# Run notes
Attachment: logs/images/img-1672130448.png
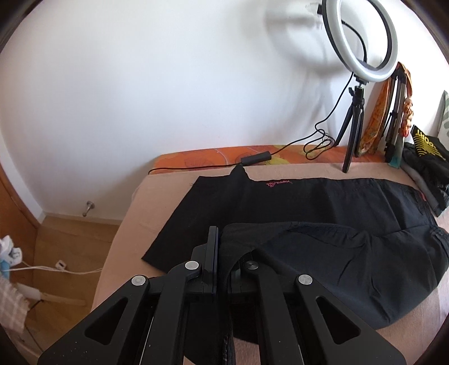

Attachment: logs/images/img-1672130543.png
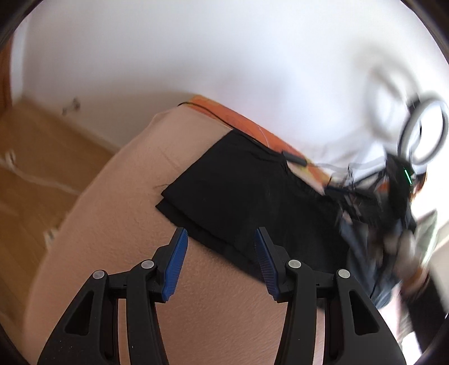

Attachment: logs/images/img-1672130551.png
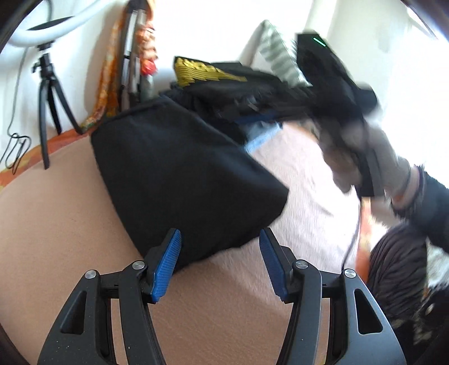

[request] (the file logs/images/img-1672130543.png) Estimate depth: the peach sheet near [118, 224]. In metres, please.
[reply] 0.135
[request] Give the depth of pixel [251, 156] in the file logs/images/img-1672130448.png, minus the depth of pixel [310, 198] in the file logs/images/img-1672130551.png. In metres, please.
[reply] 0.101
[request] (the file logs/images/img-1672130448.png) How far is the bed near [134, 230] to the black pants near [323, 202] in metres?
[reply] 0.327
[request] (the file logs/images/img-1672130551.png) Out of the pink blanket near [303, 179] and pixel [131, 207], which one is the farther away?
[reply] pink blanket near [303, 179]
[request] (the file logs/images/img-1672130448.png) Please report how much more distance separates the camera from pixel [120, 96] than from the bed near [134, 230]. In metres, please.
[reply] 0.069
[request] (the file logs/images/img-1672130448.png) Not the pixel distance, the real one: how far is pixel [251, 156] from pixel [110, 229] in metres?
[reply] 0.747
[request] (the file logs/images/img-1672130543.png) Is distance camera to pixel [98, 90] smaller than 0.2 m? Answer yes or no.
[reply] no
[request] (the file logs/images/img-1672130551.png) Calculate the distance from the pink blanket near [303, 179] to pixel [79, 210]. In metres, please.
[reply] 0.369
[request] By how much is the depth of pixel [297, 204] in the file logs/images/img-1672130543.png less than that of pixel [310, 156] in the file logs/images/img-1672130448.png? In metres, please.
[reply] 0.115
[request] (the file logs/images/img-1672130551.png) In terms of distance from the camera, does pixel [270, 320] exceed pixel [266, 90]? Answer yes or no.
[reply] no
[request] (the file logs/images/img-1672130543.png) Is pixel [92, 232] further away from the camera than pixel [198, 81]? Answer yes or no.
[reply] no
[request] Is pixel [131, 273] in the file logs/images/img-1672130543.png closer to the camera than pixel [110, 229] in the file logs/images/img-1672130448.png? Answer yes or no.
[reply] yes
